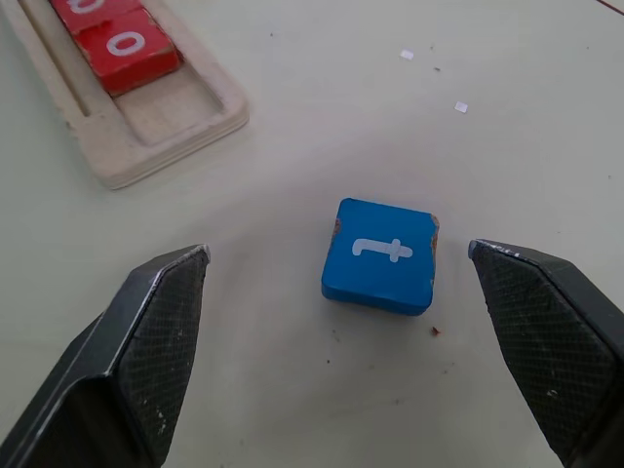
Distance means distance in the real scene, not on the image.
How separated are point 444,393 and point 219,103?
12.9cm

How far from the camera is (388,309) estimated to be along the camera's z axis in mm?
107

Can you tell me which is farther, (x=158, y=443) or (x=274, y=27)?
(x=274, y=27)

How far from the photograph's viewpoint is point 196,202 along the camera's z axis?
5.33 inches

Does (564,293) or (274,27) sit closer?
(564,293)

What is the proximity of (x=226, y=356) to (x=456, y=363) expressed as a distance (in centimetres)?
6.4

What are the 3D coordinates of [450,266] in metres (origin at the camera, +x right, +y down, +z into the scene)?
(0.045, 0.010, 0.121)

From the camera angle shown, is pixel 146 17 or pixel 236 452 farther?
pixel 146 17

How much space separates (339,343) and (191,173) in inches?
3.16

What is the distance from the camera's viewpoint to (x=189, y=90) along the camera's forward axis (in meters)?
0.159

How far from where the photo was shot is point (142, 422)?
0.198ft

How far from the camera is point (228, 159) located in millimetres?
143

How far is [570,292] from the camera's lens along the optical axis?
6.7 centimetres

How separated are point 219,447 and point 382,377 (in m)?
0.046

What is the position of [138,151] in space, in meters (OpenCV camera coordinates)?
(-0.062, -0.030, 0.140)

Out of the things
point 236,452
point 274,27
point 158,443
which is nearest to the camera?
point 158,443

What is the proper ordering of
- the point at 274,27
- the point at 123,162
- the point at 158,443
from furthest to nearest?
the point at 274,27 > the point at 123,162 > the point at 158,443

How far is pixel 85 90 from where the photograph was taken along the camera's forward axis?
0.155m

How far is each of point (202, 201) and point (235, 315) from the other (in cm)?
4.5

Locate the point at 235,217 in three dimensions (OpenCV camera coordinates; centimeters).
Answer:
(-2.4, -0.5, 13.2)

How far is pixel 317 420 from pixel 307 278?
0.040 m

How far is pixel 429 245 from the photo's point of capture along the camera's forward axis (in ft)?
0.357

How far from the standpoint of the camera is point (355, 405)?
0.337ft
